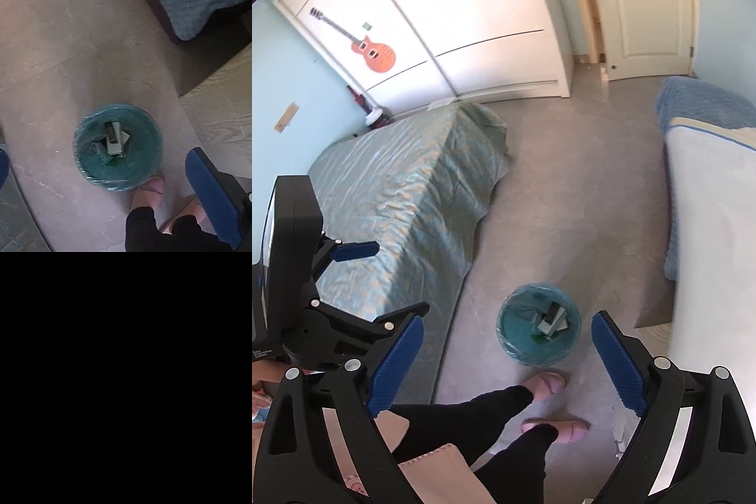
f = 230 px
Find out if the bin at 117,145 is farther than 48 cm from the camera Yes
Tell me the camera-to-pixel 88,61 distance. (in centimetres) Roughly 86.7 cm
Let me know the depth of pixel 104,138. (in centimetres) Roughly 78.4 cm
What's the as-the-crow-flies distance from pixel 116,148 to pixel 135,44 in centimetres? Roughly 43.3 cm
